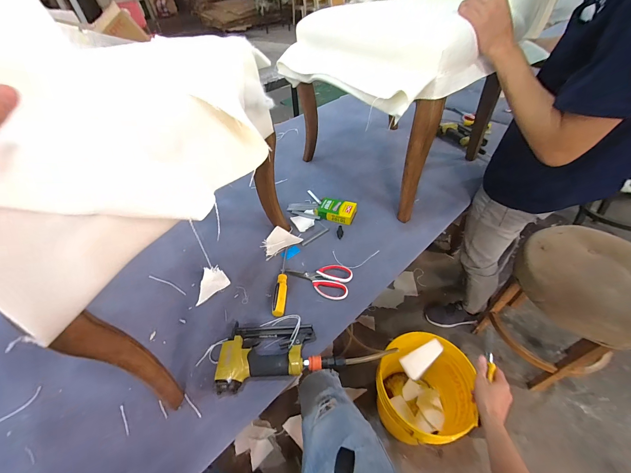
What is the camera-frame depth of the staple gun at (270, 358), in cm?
57.8
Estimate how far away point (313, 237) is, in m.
0.83
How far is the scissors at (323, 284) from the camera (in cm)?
72.4
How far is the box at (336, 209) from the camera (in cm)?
89.3
